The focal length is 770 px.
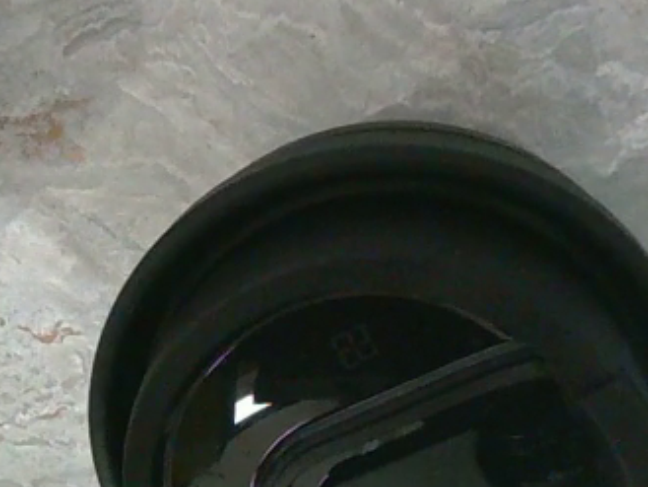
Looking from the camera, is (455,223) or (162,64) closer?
(455,223)

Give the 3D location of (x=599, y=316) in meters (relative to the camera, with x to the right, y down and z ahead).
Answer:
(0.033, 0.009, 0.088)

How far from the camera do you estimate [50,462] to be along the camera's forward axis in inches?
7.96

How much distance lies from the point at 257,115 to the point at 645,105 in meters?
0.080

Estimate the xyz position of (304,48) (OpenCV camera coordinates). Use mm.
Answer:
(-4, -40, 162)

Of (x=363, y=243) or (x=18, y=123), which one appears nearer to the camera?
(x=363, y=243)

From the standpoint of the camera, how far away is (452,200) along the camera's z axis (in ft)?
0.310

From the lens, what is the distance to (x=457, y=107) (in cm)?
15.7

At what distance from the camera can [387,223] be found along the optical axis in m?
0.092

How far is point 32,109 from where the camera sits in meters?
0.180

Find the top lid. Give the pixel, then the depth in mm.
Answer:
(396,413), 92 mm

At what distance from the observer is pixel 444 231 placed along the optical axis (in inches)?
3.57

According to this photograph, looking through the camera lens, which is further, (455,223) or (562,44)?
(562,44)

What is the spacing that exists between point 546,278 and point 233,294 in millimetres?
38

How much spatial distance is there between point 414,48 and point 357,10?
0.014 metres

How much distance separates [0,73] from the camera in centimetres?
18.0

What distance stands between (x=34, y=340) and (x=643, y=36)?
0.155 metres

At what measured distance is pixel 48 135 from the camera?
0.181 meters
